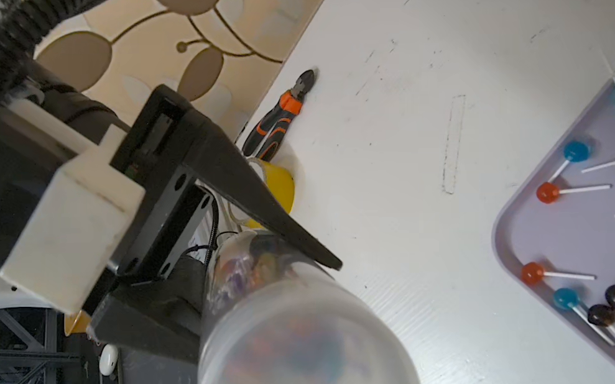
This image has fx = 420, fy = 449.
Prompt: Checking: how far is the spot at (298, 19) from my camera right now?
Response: 700 millimeters or so.

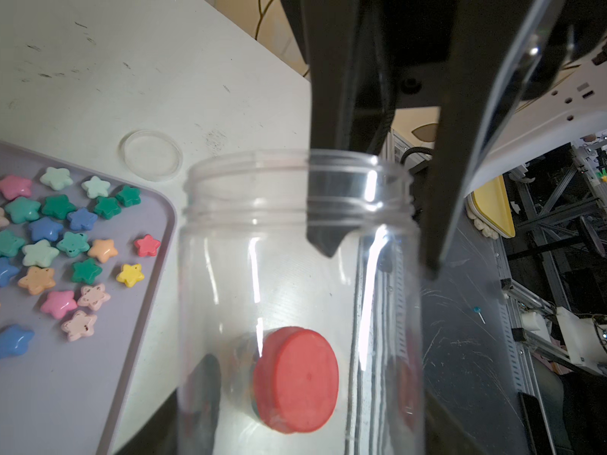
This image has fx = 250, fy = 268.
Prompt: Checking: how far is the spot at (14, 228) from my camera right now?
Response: 234 millimeters or so.

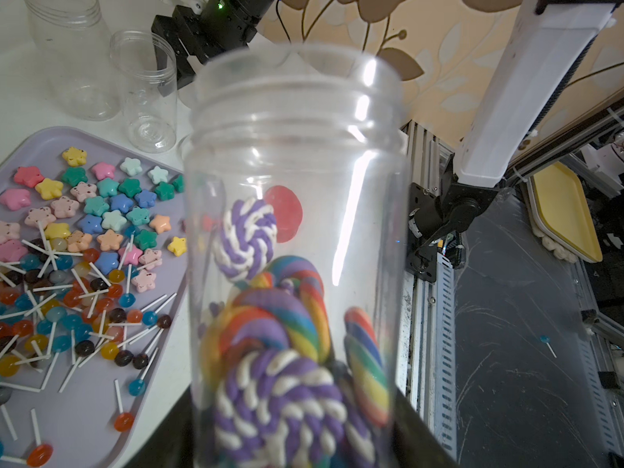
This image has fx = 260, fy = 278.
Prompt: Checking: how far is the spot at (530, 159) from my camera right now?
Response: 666 millimeters or so.

